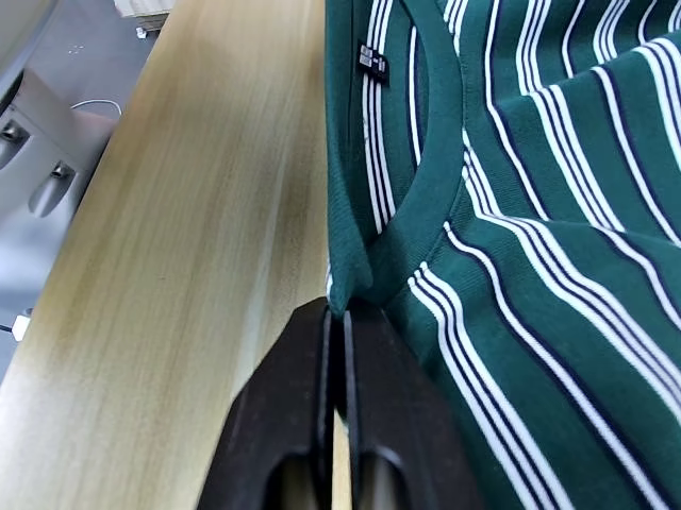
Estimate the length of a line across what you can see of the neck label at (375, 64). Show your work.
True span ~ 1.6 cm
Edge pixels: (357, 52), (387, 72)
Span in the image = sqrt((387 - 357)**2 + (72 - 52)**2) = 36 px
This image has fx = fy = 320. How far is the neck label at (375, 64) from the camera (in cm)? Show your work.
Distance from the camera = focal length * true span / span in the image = 320 * 1.6 / 36 = 14.2 cm
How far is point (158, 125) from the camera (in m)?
0.179
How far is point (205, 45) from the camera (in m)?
0.204
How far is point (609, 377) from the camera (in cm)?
9.1
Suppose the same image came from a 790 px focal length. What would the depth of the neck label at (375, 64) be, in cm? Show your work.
Distance from the camera = focal length * true span / span in the image = 790 * 1.6 / 36 = 35.1 cm
